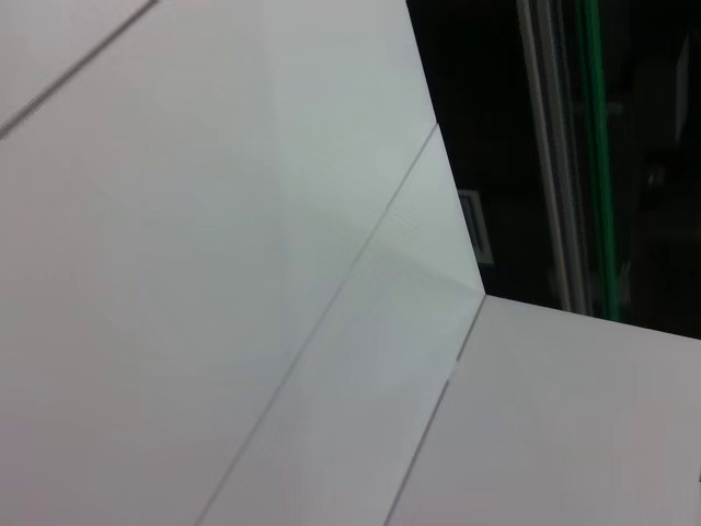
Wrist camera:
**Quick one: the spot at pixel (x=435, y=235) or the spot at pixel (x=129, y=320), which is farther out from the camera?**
I think the spot at pixel (x=435, y=235).

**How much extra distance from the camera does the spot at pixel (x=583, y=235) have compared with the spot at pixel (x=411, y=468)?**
by 1.848m

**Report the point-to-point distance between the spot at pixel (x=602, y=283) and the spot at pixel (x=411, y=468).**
roughly 2.323m

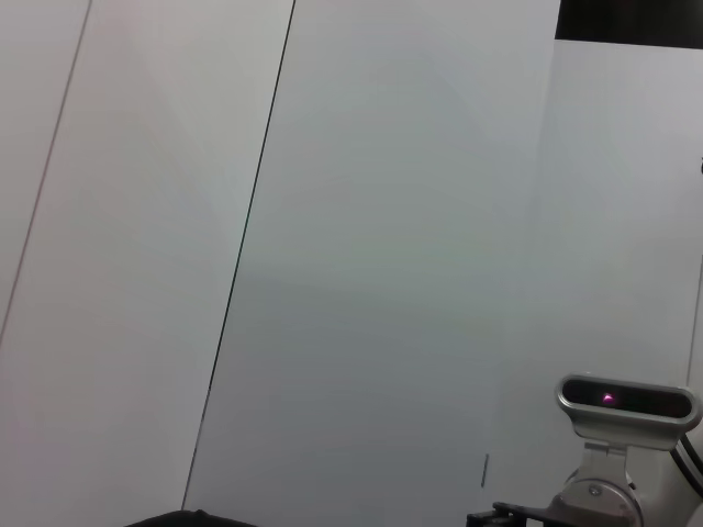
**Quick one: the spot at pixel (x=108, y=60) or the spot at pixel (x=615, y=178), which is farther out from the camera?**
I think the spot at pixel (x=615, y=178).

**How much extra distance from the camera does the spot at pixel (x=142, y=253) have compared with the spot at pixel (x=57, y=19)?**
by 0.151m

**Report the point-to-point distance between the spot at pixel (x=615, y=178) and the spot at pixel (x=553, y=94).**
roughly 0.226m

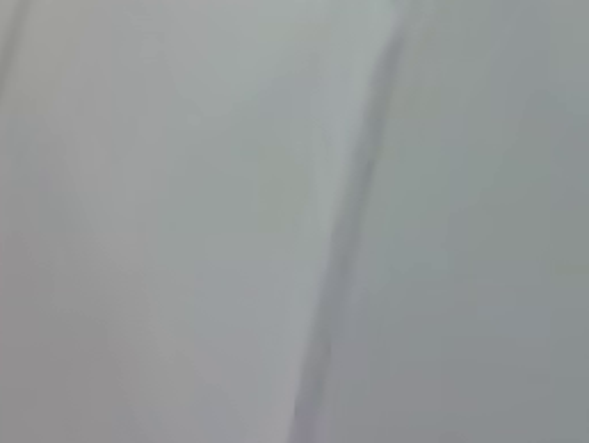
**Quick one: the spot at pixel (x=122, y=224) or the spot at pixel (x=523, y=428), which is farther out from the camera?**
I think the spot at pixel (x=523, y=428).

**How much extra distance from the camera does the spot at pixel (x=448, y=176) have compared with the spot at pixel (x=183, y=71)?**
by 0.199m

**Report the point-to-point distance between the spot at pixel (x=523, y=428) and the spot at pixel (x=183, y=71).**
roughly 0.322m

